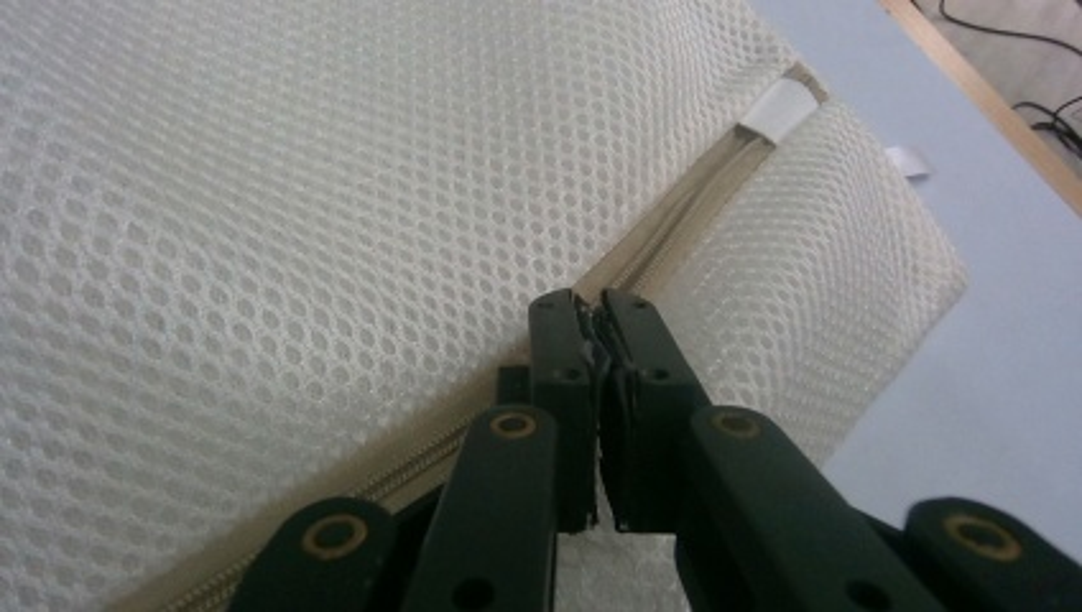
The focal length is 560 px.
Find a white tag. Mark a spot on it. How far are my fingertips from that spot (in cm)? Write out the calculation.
Where the fingertips would meet: pixel (584, 337), depth ≈ 11.2 cm
White tag: pixel (782, 113), depth ≈ 15.5 cm
Forward = object depth - fingertip depth = 15.5 - 11.2 = 4.3 cm
Right of the fingertips ≈ 5.9 cm
Down from the fingertips ≈ -6.1 cm
Straight-line distance = √(forward² + right² + down²) = √(4.3² + 5.9² + (-6.1)²) = 9.5 cm
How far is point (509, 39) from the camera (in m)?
0.132
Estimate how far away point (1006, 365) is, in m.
0.165
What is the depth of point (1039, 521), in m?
0.152
